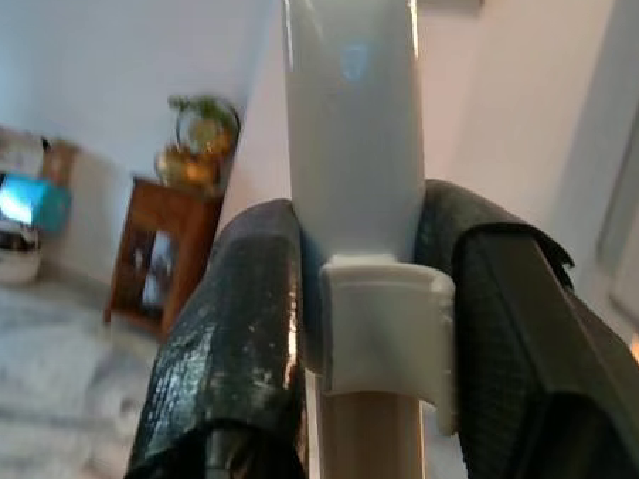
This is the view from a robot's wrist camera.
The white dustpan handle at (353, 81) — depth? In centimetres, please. 8.4 centimetres
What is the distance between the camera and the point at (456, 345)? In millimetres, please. 75 millimetres
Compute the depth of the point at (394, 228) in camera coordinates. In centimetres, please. 8.5 centimetres
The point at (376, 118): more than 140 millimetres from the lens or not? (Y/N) N
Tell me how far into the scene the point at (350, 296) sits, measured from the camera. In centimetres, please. 7.7 centimetres
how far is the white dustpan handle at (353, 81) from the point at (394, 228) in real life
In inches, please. 0.9 inches
